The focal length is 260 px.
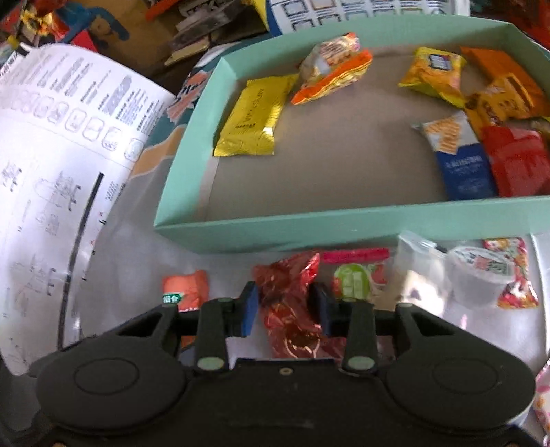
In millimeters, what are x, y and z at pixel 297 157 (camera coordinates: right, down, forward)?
(10, -60, 222)

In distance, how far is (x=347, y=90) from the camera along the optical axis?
0.762 feet

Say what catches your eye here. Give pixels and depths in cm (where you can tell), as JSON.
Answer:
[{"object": "large printed sheet", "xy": [52, 165]}, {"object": "green-labelled packet", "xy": [354, 279], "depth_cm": 15.2}, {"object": "crinkly red foil packet", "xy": [289, 292], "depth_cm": 13.6}, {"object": "clear bag", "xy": [419, 261]}, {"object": "mint-green tray", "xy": [344, 224], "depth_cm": 13.6}, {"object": "yellow packet", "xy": [254, 117], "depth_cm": 23.5}]

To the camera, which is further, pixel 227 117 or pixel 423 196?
pixel 227 117

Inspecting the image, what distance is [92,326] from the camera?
245mm

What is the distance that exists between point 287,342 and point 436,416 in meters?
0.107

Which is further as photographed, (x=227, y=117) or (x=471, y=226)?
(x=227, y=117)

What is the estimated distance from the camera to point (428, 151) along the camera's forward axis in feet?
0.579

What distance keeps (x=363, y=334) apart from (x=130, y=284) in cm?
26.6

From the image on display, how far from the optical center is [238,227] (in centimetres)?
15.4

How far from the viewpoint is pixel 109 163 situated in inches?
13.31

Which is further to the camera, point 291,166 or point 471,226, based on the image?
point 291,166

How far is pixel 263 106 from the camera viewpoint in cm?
23.8

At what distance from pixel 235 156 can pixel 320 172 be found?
9.7cm

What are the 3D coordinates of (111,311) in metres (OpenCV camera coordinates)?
(-0.208, 0.102, 0.239)

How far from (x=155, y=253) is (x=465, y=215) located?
10.68 inches

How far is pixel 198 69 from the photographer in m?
0.418

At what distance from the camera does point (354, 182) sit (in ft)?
0.629
